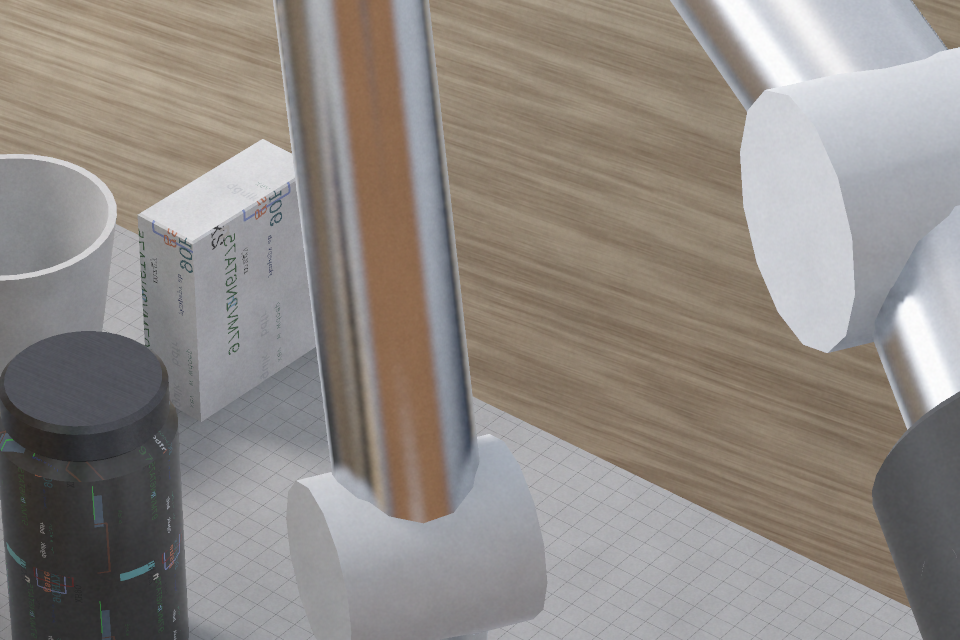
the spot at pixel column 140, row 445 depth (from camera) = 1.38 m
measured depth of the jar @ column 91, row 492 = 1.38 m
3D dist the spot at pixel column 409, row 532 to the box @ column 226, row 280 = 0.26 m
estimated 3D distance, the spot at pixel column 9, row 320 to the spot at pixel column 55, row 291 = 0.02 m
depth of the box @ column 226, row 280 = 1.54 m
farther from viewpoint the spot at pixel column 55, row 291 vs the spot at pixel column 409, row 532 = the spot at pixel column 55, row 291
